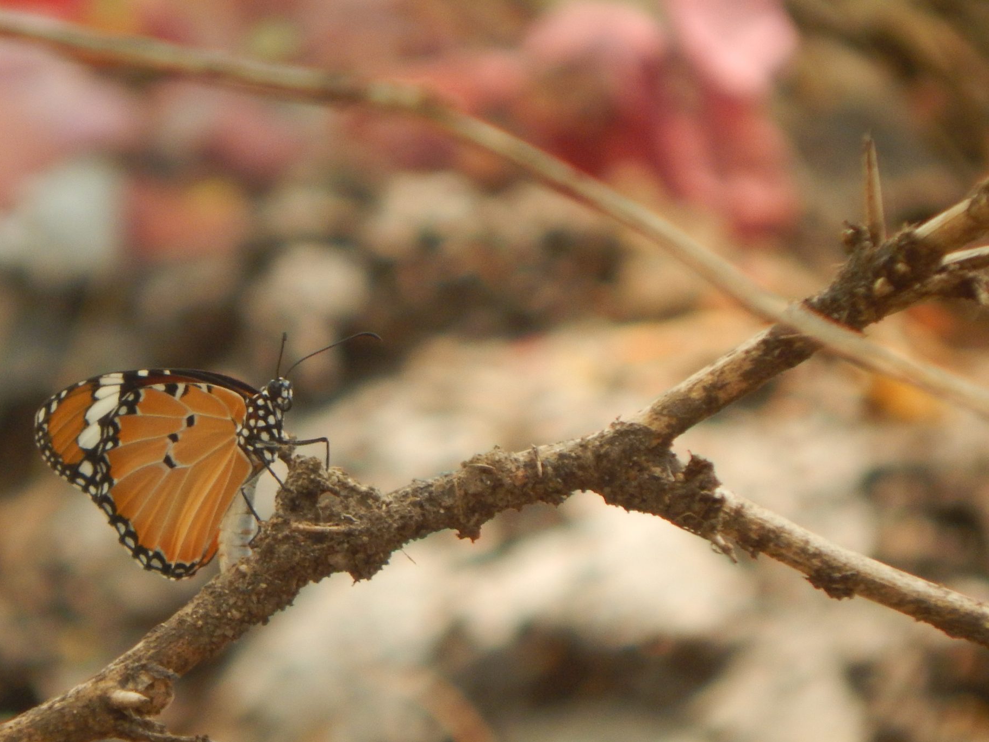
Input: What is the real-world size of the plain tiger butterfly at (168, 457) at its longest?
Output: roughly 39 millimeters
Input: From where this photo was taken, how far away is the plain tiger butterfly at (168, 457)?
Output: roughly 200 millimeters
